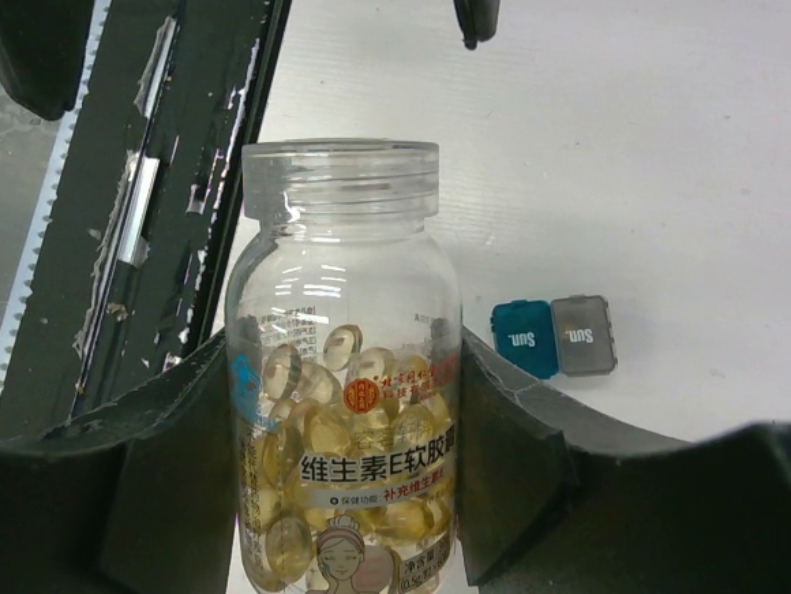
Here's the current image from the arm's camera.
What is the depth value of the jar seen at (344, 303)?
Looks like 9.4 centimeters.
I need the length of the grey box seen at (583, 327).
3.8 centimeters or so.
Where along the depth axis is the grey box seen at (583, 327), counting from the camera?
Estimated at 26.5 centimeters.
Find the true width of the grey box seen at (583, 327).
I'd estimate 2.7 centimeters.
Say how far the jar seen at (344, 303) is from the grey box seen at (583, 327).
Straight line: 20.8 centimeters.
